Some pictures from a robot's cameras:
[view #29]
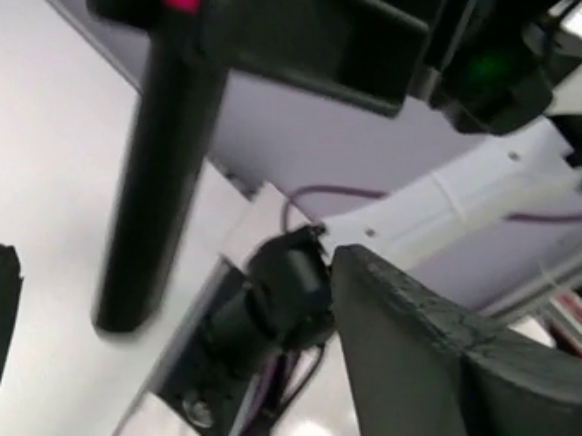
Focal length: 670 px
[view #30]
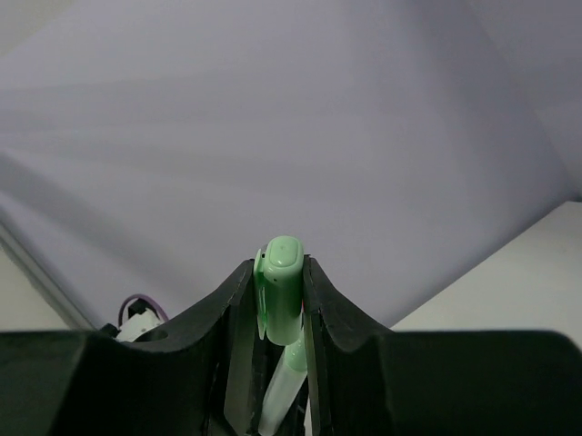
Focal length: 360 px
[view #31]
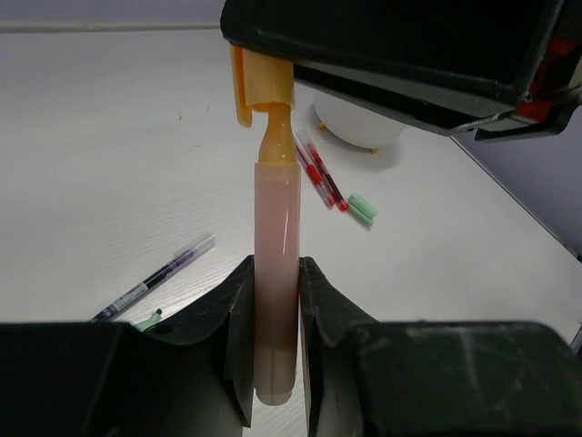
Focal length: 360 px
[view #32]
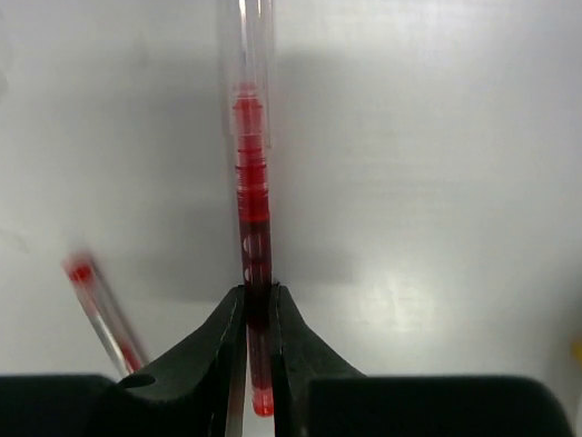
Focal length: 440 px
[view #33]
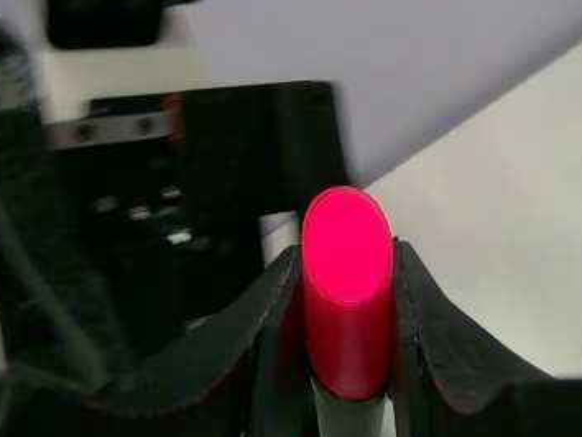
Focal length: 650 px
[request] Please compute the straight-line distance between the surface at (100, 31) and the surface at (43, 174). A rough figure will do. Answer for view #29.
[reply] 30 cm
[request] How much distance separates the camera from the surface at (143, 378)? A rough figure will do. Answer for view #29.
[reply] 53 cm
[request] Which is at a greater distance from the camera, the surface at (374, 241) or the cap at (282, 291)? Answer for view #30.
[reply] the surface at (374, 241)
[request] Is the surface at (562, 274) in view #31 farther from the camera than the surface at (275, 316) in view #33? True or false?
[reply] true
